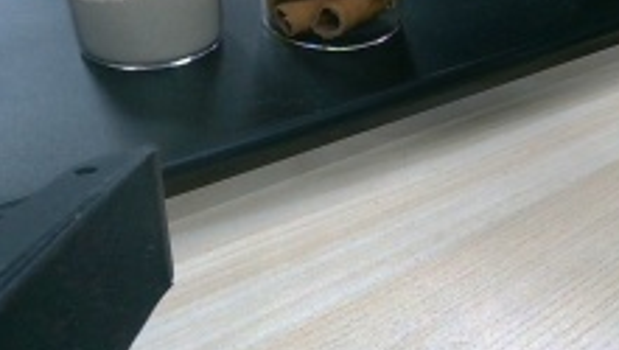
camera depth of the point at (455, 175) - 23.7 centimeters.
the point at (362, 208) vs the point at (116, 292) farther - The point at (362, 208).
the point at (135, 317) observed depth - 8.8 centimeters.
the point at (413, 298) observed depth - 19.0 centimeters.
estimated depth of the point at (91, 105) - 26.2 centimeters.
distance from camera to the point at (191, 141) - 24.1 centimeters.
